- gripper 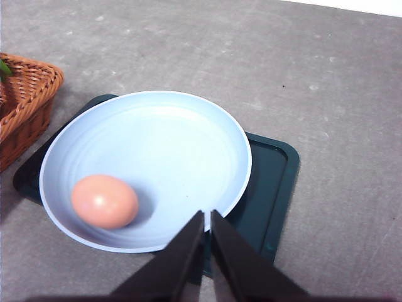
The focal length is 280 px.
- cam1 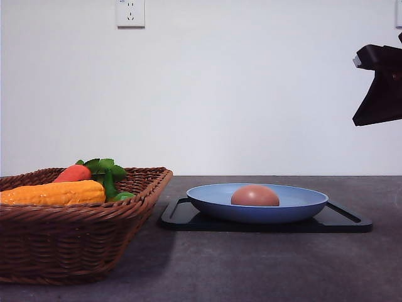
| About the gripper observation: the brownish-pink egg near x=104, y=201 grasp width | 2.1 in. |
